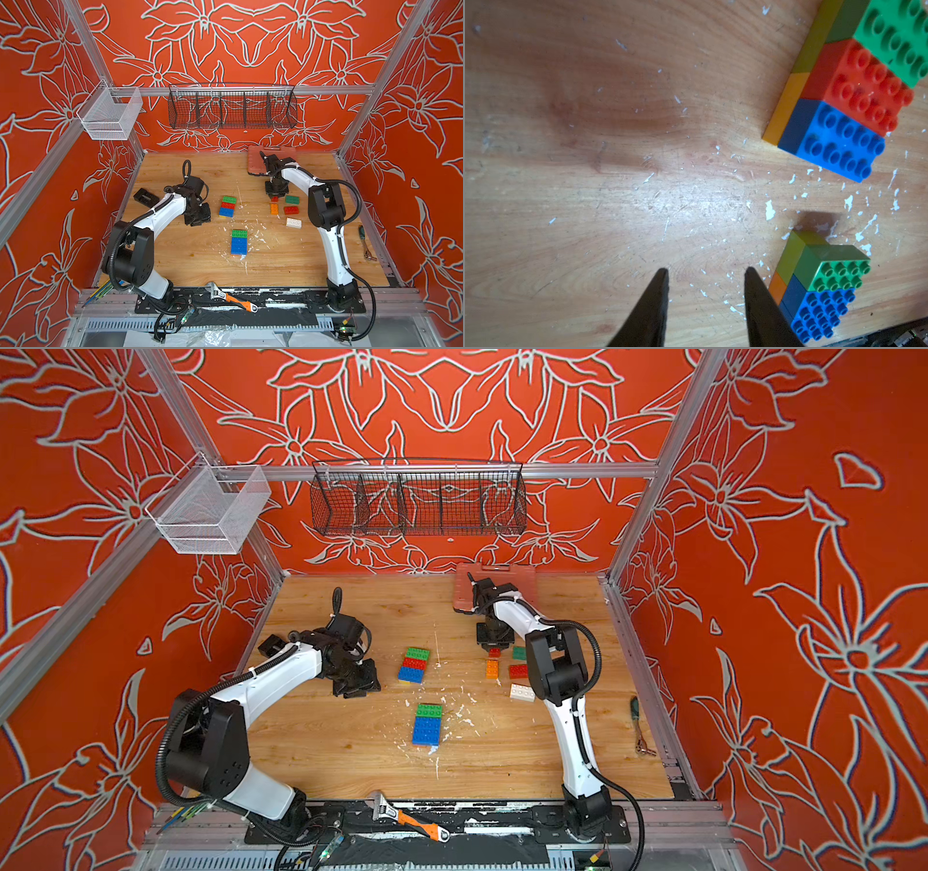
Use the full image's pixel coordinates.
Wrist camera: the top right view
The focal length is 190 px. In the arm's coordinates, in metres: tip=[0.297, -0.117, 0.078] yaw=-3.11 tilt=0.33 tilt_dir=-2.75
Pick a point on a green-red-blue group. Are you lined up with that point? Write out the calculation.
Green-red-blue group: at (858, 93)
Where the gripper would land: (681, 209)
Error right in the picture ≈ 0.101 m
Error up in the picture ≈ 0.079 m
Picture right, in the arm's axes = (cos(yaw), sin(yaw)) = (cos(-3.11), sin(-3.11)) = (-1.000, -0.032)
Picture up, in the arm's axes = (-sin(yaw), cos(yaw)) = (0.032, -1.000)
Move = error right × picture right + error up × picture up = 0.101 × (-1.000, -0.032) + 0.079 × (0.032, -1.000) = (-0.098, -0.082) m
Target = tip + move = (0.297, -0.117) + (-0.098, -0.082) = (0.199, -0.199) m
Length of the move = √((-0.098)² + (-0.082)²) = 0.128 m
Lined up (within 0.02 m)? 0.128 ≥ 0.02, so no
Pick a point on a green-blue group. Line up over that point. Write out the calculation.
Green-blue group: at (824, 288)
Where the gripper would land: (681, 209)
Error right in the picture ≈ 0.113 m
Error up in the picture ≈ -0.071 m
Picture right, in the arm's axes = (cos(yaw), sin(yaw)) = (cos(-3.11), sin(-3.11)) = (-1.000, -0.032)
Picture up, in the arm's axes = (-sin(yaw), cos(yaw)) = (0.032, -1.000)
Move = error right × picture right + error up × picture up = 0.113 × (-1.000, -0.032) + (-0.071) × (0.032, -1.000) = (-0.115, 0.067) m
Target = tip + move = (0.297, -0.117) + (-0.115, 0.067) = (0.182, -0.050) m
Length of the move = √((-0.115)² + 0.067²) = 0.133 m
Lined up before moving (within 0.02 m)? 0.133 ≥ 0.02, so no
